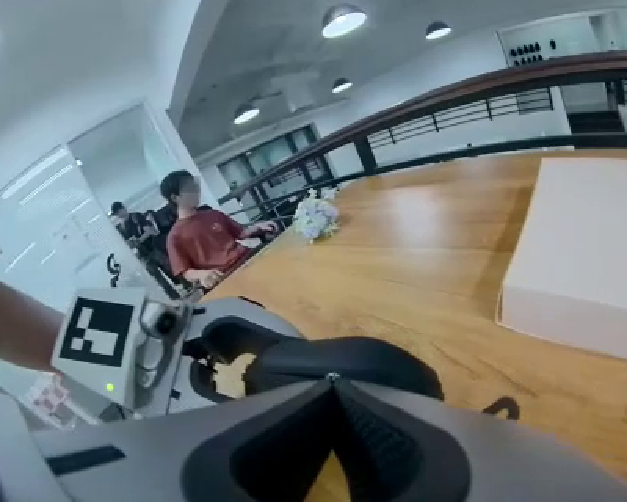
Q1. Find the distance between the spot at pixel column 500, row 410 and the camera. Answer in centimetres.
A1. I'd estimate 12.6 cm.

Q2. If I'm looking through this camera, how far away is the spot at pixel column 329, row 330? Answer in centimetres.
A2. Roughly 29.8 cm from the viewpoint.

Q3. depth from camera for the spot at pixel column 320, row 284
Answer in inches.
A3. 15.8 in from the camera.

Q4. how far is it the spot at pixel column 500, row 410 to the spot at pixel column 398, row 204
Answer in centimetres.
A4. Approximately 47.7 cm.

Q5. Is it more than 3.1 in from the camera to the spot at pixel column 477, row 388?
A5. yes

